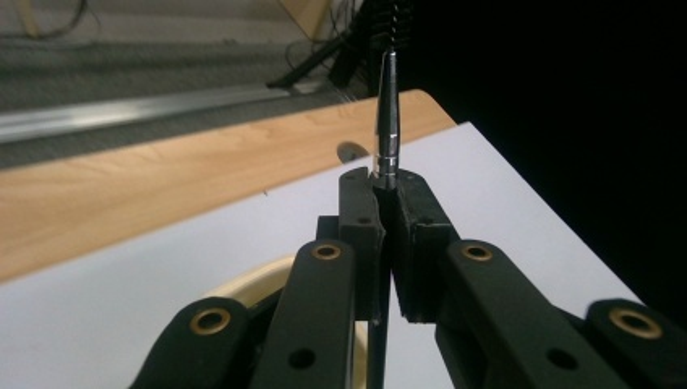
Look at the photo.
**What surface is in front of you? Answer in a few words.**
A wooden tabletop with a white sheet

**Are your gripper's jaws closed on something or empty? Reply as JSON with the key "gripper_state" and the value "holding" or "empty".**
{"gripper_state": "holding"}

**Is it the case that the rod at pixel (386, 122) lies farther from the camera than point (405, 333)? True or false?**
False.

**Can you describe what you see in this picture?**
My black gripper is holding a slender, dark tool with a shiny metal section and a bristly tip above a white sheet on a wooden table, with a cream curved object partly hidden below and a carpeted floor behind.

